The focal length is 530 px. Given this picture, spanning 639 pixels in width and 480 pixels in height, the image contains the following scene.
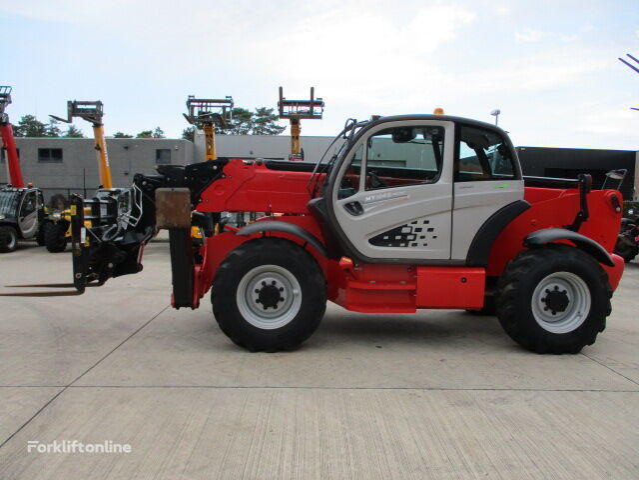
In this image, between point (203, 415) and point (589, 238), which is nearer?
point (203, 415)

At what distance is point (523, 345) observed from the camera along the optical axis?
5.35m

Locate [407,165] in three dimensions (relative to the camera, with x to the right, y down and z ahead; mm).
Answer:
(939, -790, 5582)

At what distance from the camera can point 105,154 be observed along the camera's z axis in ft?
60.2

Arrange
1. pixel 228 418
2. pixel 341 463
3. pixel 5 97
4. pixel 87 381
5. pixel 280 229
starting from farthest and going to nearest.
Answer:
pixel 5 97 > pixel 280 229 > pixel 87 381 > pixel 228 418 > pixel 341 463

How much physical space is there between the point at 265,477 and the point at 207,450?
0.49 metres

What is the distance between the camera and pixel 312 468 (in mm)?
3146

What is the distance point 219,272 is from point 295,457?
7.88ft

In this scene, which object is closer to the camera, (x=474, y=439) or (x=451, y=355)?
(x=474, y=439)

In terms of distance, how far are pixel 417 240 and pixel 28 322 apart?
4832 millimetres

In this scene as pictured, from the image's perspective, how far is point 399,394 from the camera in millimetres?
4258

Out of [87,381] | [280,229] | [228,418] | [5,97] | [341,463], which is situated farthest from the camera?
[5,97]

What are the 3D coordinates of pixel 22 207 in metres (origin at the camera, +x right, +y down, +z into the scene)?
(-9.25, -1.01, 16.36)

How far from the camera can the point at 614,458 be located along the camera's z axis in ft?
10.8

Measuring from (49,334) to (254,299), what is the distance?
252 centimetres

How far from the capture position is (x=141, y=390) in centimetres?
425

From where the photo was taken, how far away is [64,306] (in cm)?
746

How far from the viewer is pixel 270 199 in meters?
5.85

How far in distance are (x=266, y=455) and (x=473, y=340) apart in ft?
11.1

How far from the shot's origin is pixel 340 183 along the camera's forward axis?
5.37m

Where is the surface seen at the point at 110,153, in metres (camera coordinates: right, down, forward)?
(-13.81, -5.70, 34.69)

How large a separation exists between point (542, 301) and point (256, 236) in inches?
120

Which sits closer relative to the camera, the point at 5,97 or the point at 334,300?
the point at 334,300
